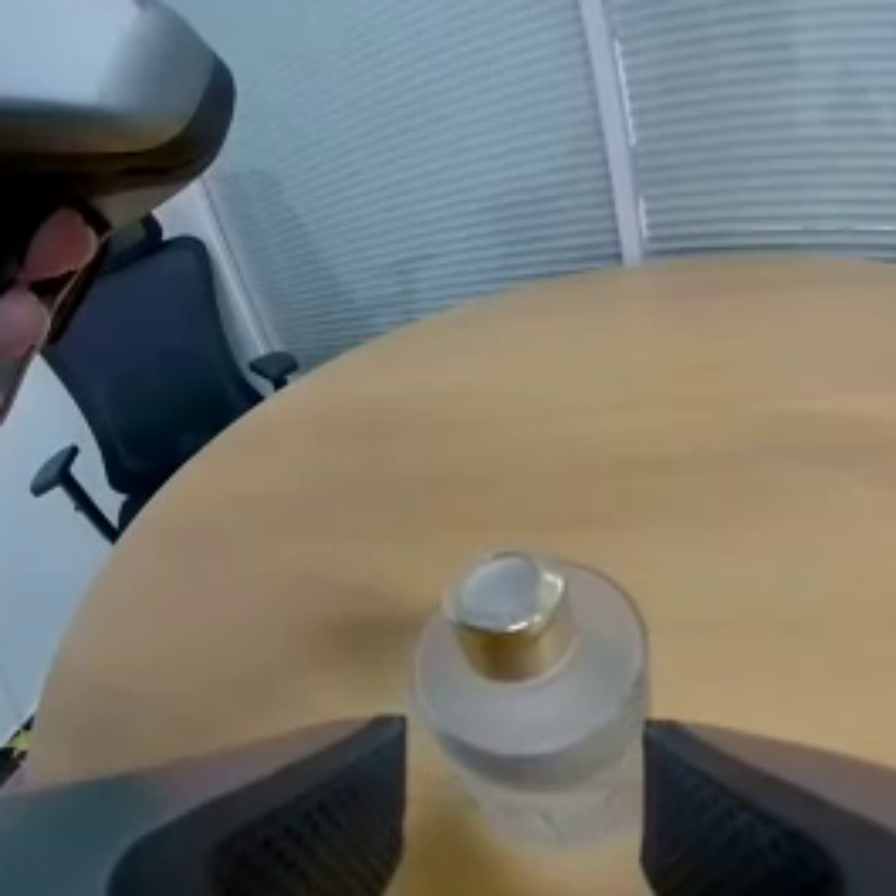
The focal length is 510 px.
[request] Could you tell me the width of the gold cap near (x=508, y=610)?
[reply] 2.8 centimeters
